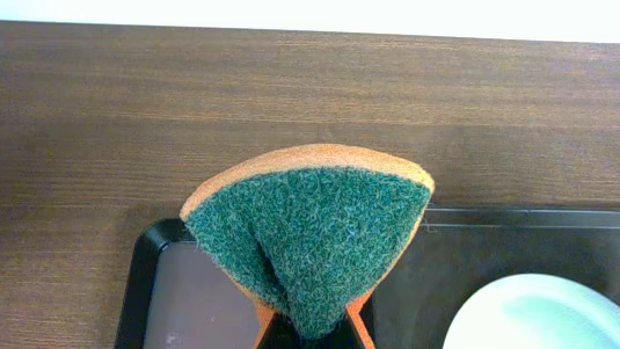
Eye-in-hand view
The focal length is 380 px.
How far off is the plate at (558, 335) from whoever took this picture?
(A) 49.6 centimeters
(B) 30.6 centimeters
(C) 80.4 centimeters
B
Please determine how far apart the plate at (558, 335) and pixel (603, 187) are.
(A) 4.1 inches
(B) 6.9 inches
B
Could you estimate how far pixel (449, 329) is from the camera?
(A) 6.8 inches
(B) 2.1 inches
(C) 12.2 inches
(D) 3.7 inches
C
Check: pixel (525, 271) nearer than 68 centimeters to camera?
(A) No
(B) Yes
B
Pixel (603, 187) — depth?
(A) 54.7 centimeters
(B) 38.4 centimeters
B
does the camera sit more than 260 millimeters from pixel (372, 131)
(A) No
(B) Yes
B
